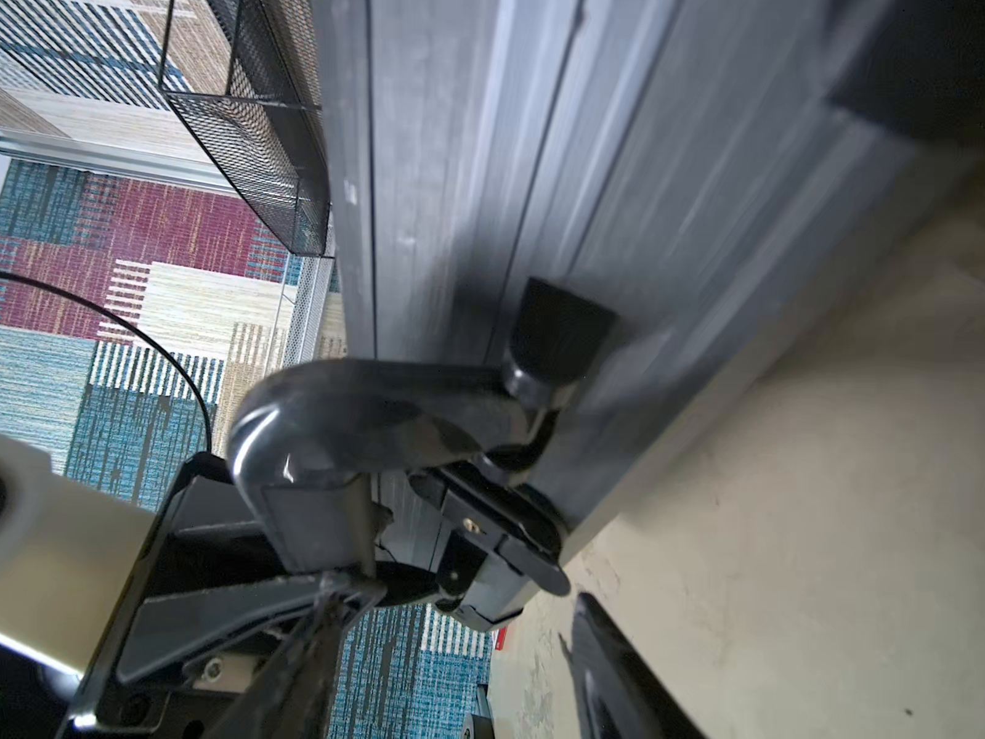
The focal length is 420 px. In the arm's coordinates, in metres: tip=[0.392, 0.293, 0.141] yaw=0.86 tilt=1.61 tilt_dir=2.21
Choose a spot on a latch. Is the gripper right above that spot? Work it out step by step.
Latch: at (494, 534)
Going straight down, the gripper lands at: (980, 688)
Gap right in the image: about -0.001 m
Gap up in the image: about 0.028 m
Image right, in the arm's axes = (cos(yaw), sin(yaw)) = (cos(0.86), sin(0.86)) = (0.652, 0.758)
Image up, in the arm's axes = (-sin(yaw), cos(yaw)) = (-0.758, 0.652)
Move = gap right * image right + gap up * image up = -0.001 * (0.652, 0.758) + 0.028 * (-0.758, 0.652) = (-0.022, 0.017) m
Goal = tip + move = (0.392, 0.293) + (-0.022, 0.017) = (0.370, 0.310) m
Distance to move = sqrt((-0.022)^2 + 0.017^2) = 0.028 m
Lined up (within 0.02 m)? 0.028 >= 0.02, so no
